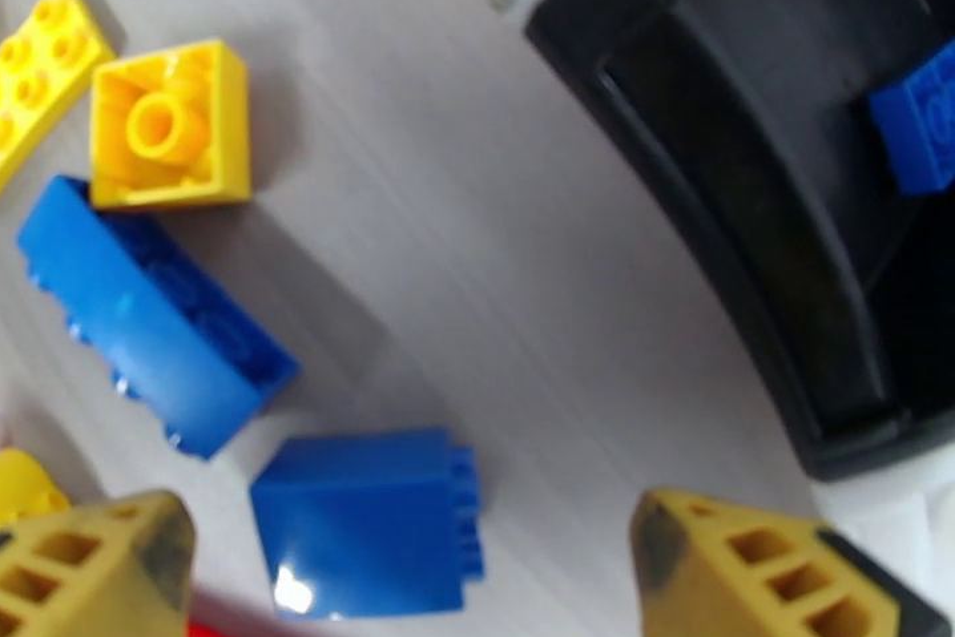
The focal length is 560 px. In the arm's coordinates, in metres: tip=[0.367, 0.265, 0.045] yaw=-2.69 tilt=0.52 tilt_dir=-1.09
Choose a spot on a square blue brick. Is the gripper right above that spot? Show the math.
Square blue brick: pixel (370, 523)
Spot straight below the gripper: (430, 524)
Gap right in the picture ≈ -0.011 m
Gap up in the picture ≈ 0.000 m
Picture right, in the arm's axes = (cos(yaw), sin(yaw)) = (cos(-2.69), sin(-2.69)) = (-0.900, -0.436)
Picture up, in the arm's axes = (-sin(yaw), cos(yaw)) = (0.436, -0.900)
Move = gap right × picture right + gap up × picture up = -0.011 × (-0.900, -0.436) + 0.000 × (0.436, -0.900) = (0.010, 0.005) m
New position = tip + move = (0.367, 0.265) + (0.010, 0.005) = (0.377, 0.270) m
Distance to move = √(0.010² + 0.005²) = 0.011 m
Lined up (within 0.02 m)? 0.011 < 0.02, so yes
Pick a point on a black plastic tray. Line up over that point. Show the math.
Black plastic tray: pixel (717, 242)
Spot straight below the gripper: (430, 524)
Gap right in the picture ≈ 0.053 m
Gap up in the picture ≈ 0.051 m
Picture right, in the arm's axes = (cos(yaw), sin(yaw)) = (cos(-2.69), sin(-2.69)) = (-0.900, -0.436)
Picture up, in the arm's axes = (-sin(yaw), cos(yaw)) = (0.436, -0.900)
Move = gap right × picture right + gap up × picture up = 0.053 × (-0.900, -0.436) + 0.051 × (0.436, -0.900) = (-0.025, -0.069) m
New position = tip + move = (0.367, 0.265) + (-0.025, -0.069) = (0.342, 0.196) m
Distance to move = √((-0.025)² + (-0.069)²) = 0.073 m
Lined up already (within 0.02 m)? 0.073 ≥ 0.02, so no
